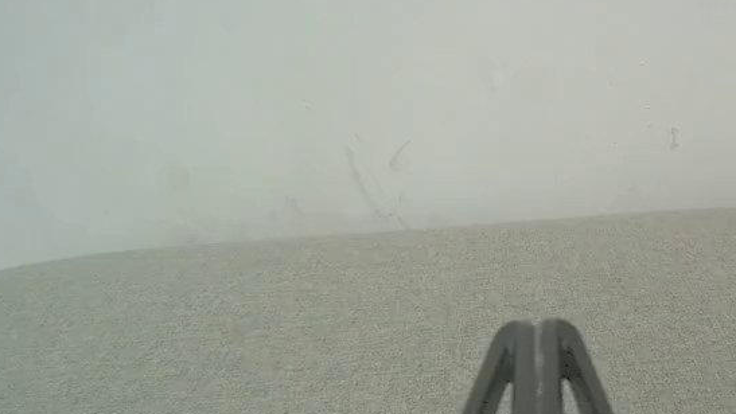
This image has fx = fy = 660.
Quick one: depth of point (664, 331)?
288 millimeters.

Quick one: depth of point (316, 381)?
317 millimeters.

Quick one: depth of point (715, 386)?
249 millimeters.

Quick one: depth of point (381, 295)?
377 millimeters.

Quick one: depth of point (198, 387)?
333 millimeters.

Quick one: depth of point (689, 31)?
471 millimeters.

